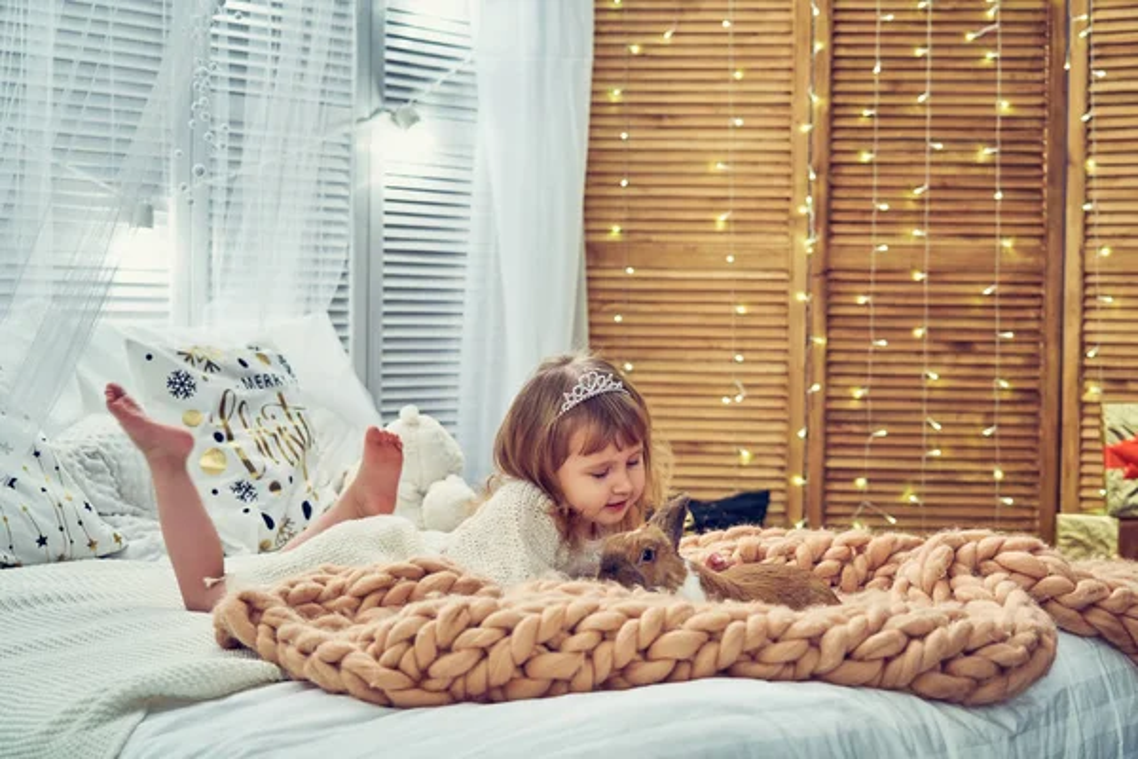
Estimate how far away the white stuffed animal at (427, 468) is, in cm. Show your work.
Edges: (416, 406), (429, 531)
Physical span ≈ 25.6 cm
Span in pixels = √((429 - 416)² + (531 - 406)²) = 126 px
Focal length ≈ 1380 px
Distance = focal length × physical span / span in pixels = 1380 × 25.6 / 126 = 280.4 cm
